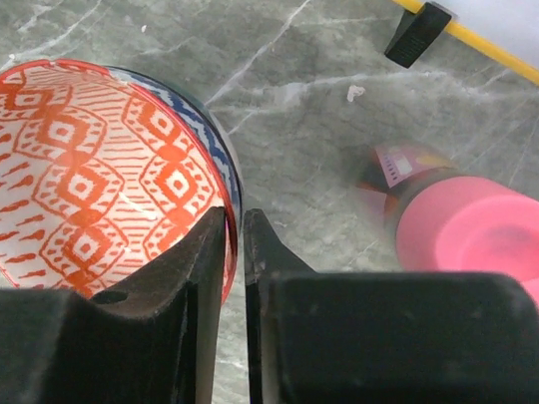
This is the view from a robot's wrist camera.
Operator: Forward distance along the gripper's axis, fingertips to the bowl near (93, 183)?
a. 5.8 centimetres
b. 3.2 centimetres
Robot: b
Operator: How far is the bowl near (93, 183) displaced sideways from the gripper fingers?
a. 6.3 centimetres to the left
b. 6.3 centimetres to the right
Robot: a
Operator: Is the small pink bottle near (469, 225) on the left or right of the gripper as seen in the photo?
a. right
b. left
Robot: a
